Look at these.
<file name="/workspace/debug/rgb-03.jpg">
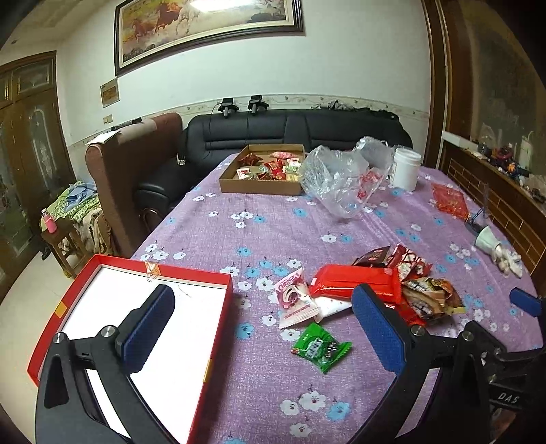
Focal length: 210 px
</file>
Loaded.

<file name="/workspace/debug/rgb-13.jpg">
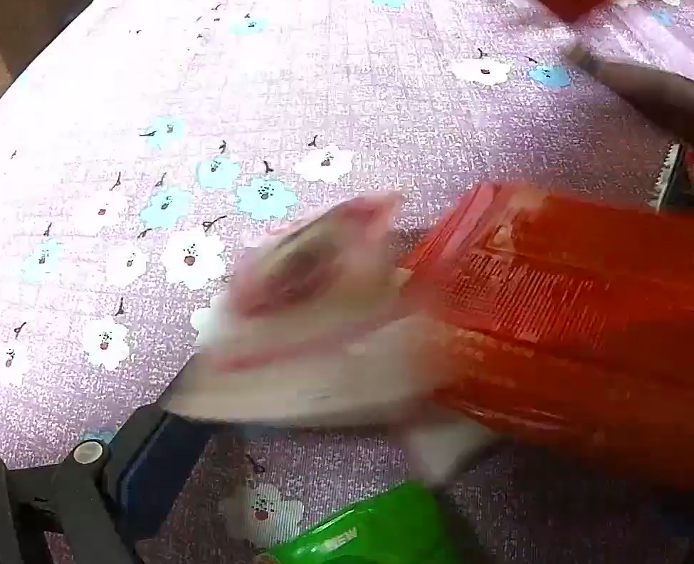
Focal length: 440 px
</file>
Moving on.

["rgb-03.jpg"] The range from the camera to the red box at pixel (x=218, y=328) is 0.193 meters.
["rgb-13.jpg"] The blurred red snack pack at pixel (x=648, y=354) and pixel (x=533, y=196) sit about 0.050 meters from each other.
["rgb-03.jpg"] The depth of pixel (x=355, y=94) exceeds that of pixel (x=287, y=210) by 0.955 meters.
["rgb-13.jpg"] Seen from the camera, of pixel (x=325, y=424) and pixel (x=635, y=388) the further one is pixel (x=325, y=424).
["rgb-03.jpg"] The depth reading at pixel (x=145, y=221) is 1.347 meters.
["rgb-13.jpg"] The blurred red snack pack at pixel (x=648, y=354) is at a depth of 0.064 meters.
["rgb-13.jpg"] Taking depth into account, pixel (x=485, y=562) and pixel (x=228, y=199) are 0.139 meters apart.
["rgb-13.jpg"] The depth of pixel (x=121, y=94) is 0.201 meters.
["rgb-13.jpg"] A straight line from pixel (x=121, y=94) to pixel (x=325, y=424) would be 0.201 meters long.
